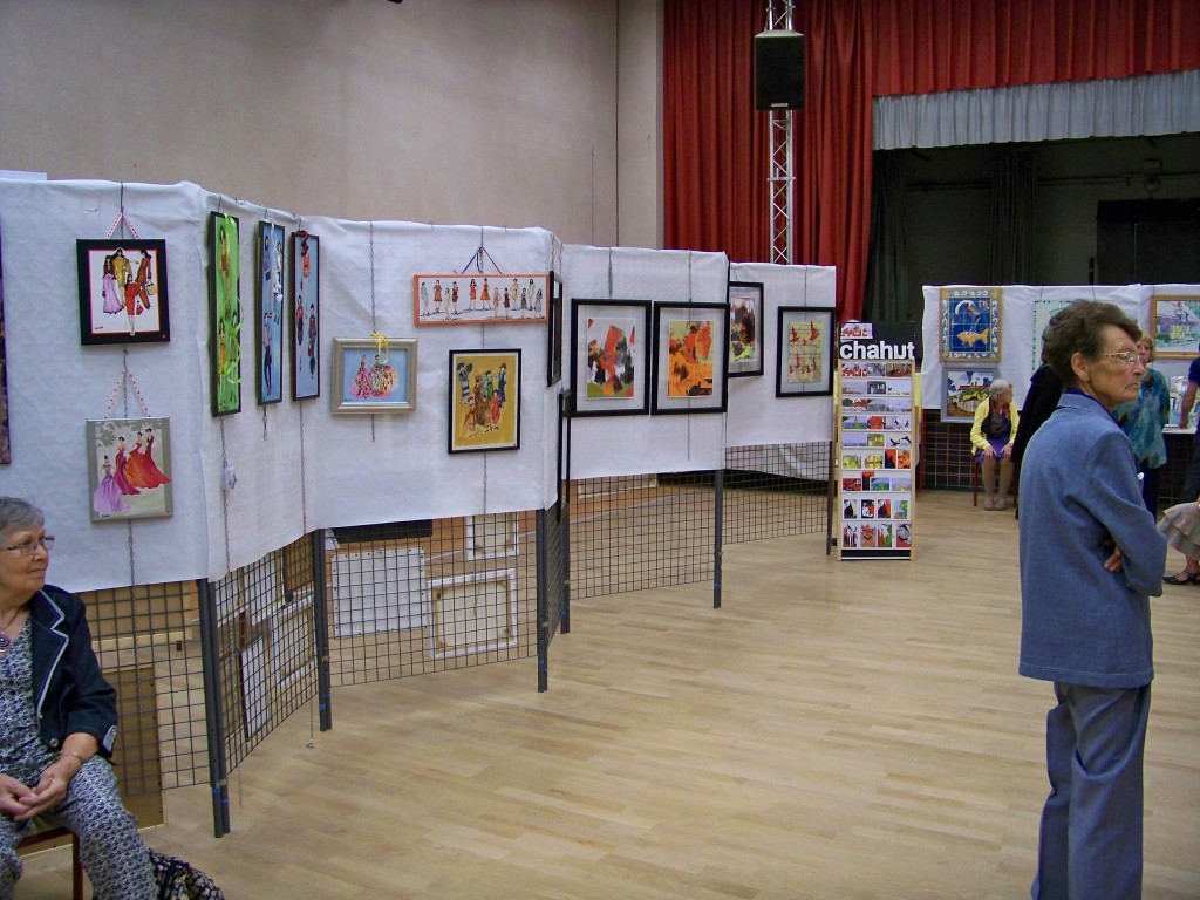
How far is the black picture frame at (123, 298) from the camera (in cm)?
330.7
